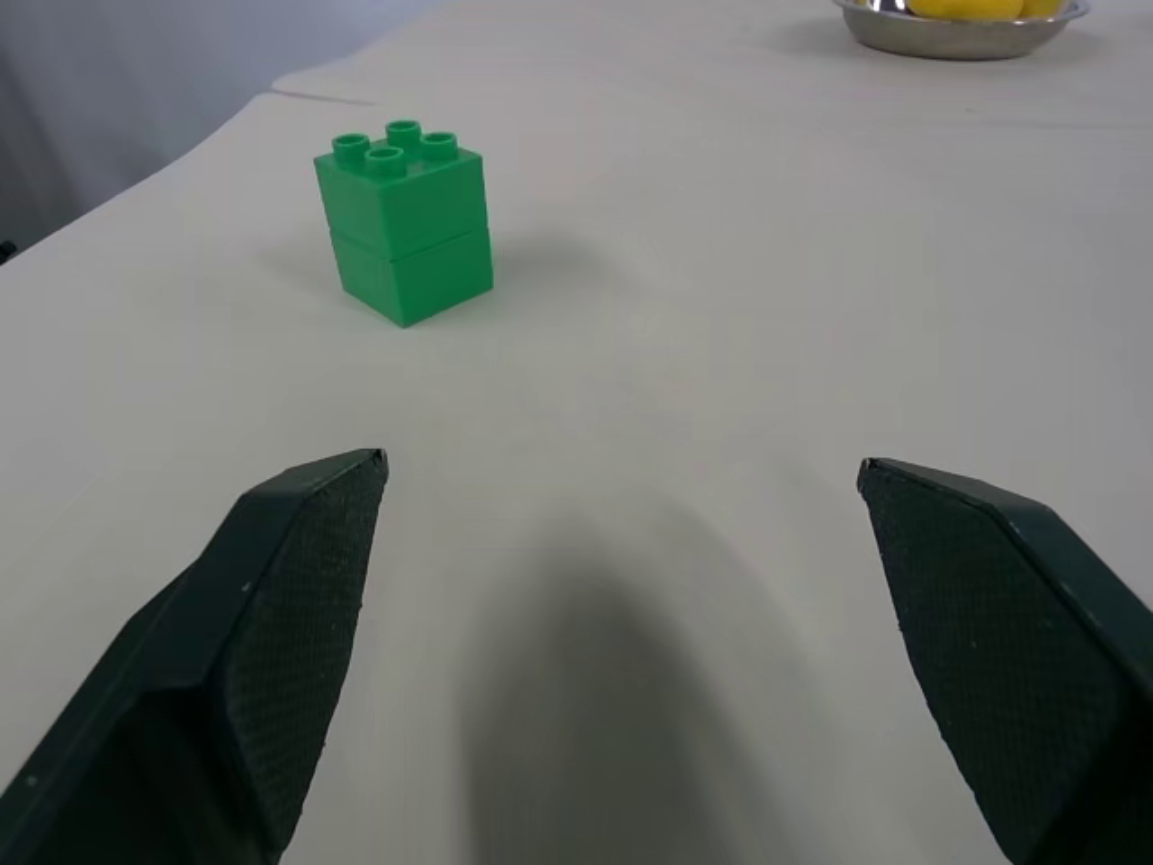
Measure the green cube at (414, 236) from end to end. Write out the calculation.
Real span ~ 5.7 cm
Endpoints: (389, 122), (432, 314)
Span in the image = sqrt((432 - 389)**2 + (314 - 122)**2) = 197 px
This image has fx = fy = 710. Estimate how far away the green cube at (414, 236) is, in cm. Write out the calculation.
Depth = focal length * real span / span in the image = 710 * 5.7 / 197 = 20.5 cm
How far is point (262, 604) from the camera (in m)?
0.063
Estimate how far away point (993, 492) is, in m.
0.080
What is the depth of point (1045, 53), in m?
0.439
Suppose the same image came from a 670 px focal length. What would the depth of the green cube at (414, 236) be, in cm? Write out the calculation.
Depth = focal length * real span / span in the image = 670 * 5.7 / 197 = 19.4 cm
